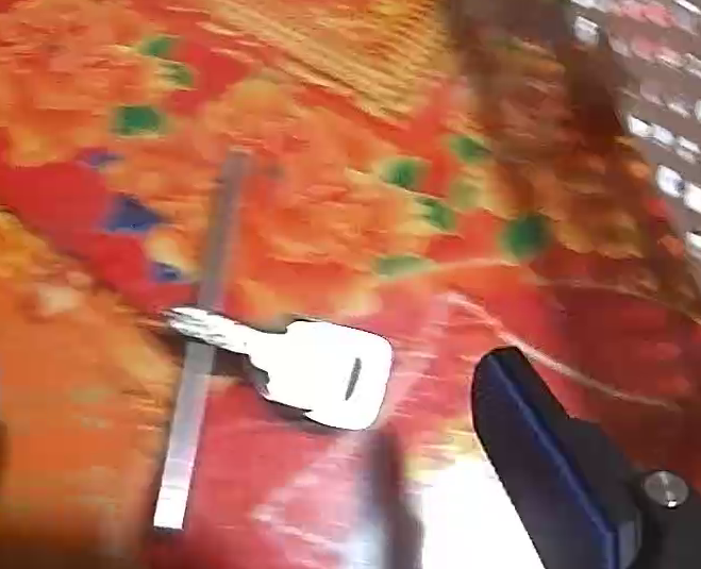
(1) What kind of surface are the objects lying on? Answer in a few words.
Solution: A colourful floral-patterned cover
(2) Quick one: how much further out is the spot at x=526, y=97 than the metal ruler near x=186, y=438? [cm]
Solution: roughly 7.3 cm
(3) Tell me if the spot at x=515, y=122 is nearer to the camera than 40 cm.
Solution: yes
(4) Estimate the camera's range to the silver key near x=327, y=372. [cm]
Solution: roughly 16.2 cm
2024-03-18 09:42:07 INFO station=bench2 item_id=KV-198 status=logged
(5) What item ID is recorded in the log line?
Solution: The recorded item ID is KV-198.
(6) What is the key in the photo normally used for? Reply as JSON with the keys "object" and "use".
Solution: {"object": "key", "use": "opening and closing a lock"}
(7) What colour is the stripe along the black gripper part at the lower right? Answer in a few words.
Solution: Dark blue
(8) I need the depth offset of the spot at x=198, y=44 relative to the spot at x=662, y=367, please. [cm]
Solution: roughly 4.0 cm
